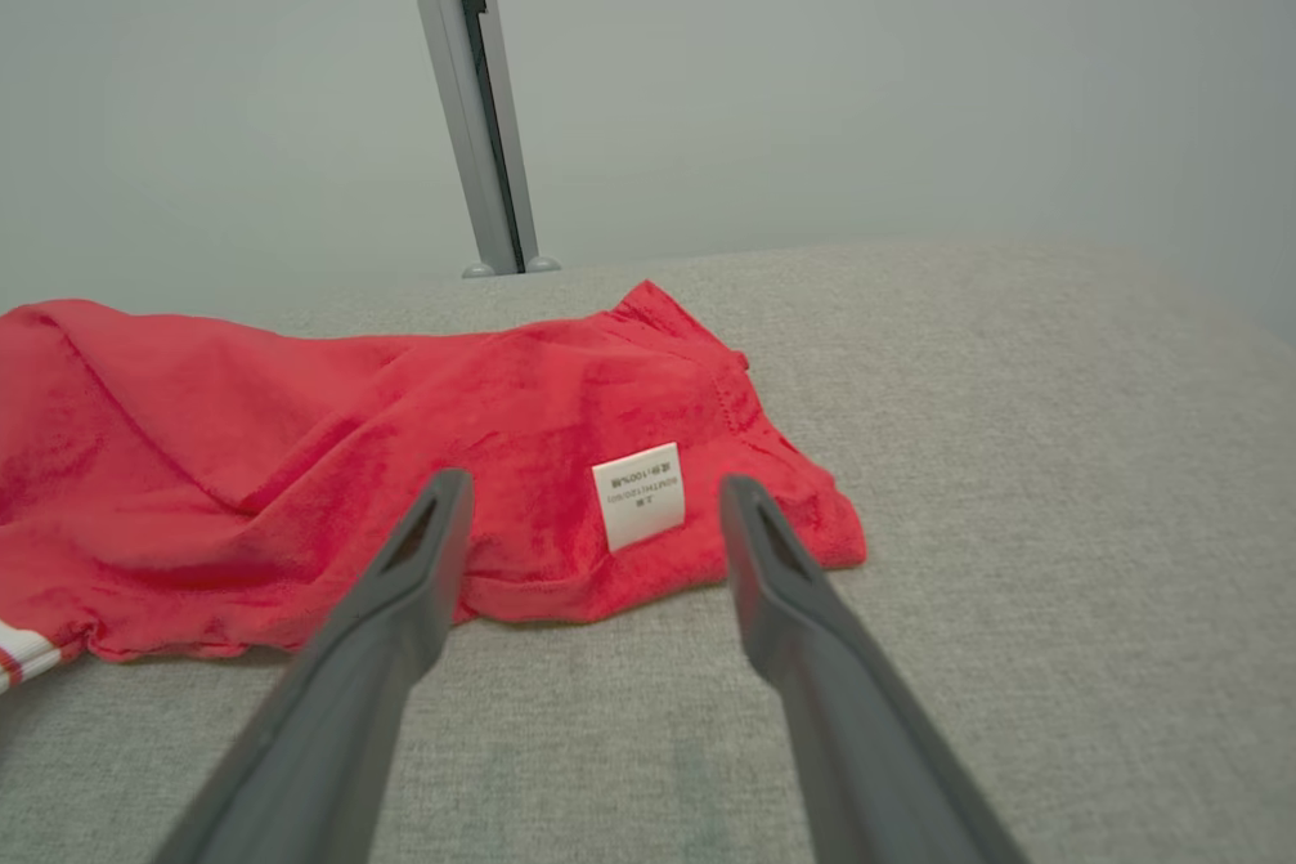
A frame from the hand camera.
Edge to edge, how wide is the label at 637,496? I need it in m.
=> About 0.026m
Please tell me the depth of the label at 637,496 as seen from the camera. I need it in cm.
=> About 18.3cm
